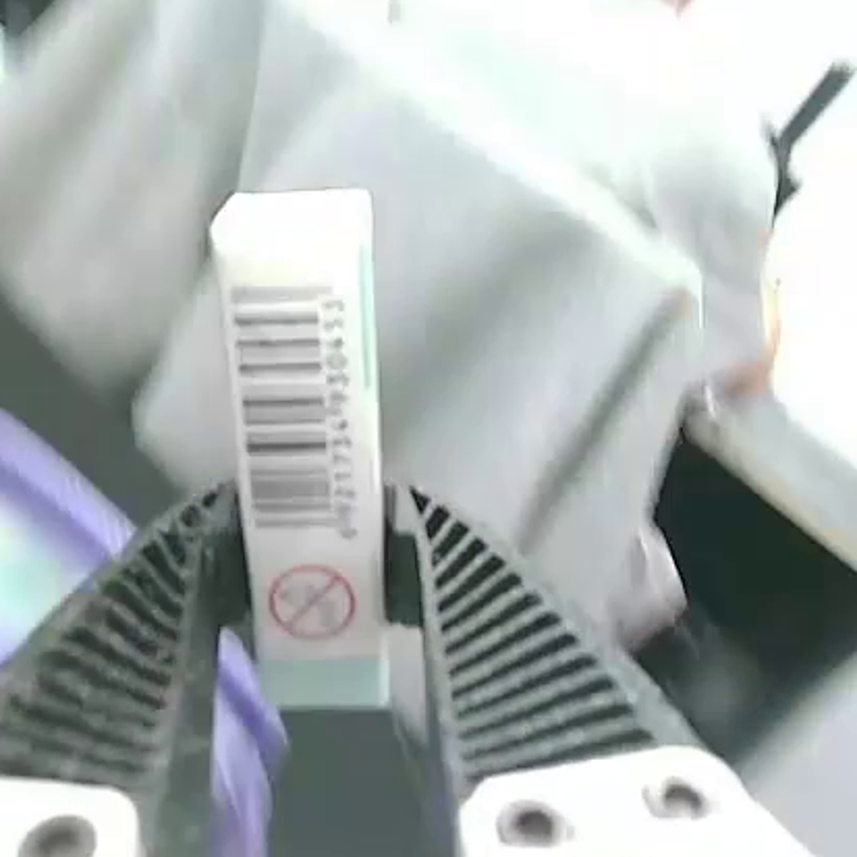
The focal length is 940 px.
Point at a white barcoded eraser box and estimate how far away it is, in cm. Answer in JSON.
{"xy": [293, 252], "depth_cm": 11.1}
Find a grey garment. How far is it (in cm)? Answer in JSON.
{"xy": [206, 71], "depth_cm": 60.4}
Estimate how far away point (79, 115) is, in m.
0.620
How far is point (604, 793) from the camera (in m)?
0.076
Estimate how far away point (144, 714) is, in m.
0.088
